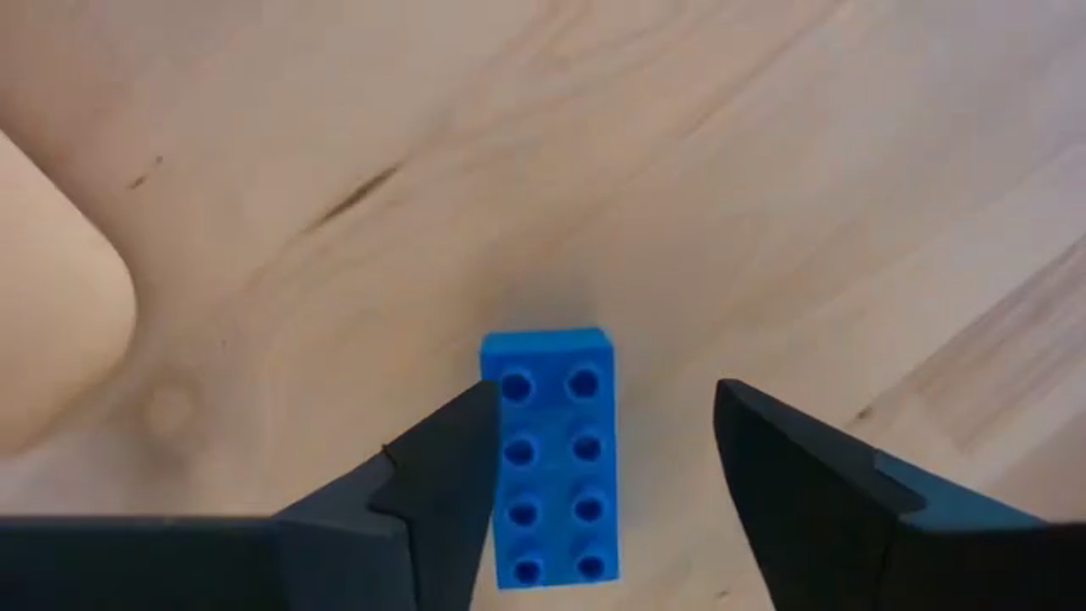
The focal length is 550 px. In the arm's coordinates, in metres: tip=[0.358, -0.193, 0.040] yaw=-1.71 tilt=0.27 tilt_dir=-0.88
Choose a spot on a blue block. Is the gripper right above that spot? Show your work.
Blue block: at (548, 365)
Going straight down, the gripper lands at: (577, 381)
Offset right in the image ≈ -0.007 m
Offset up in the image ≈ 0.004 m
Image right, in the arm's axes = (cos(yaw), sin(yaw)) = (cos(-1.71), sin(-1.71)) = (-0.139, -0.990)
Image up, in the arm's axes = (-sin(yaw), cos(yaw)) = (0.990, -0.139)
Move = offset right × image right + offset up × image up = -0.007 × (-0.139, -0.990) + 0.004 × (0.990, -0.139) = (0.005, 0.006) m
Target = tip + move = (0.358, -0.193) + (0.005, 0.006) = (0.363, -0.187) m
Distance to move = √(0.005² + 0.006²) = 0.008 m
Lined up (within 0.02 m)? 0.008 < 0.02, so yes
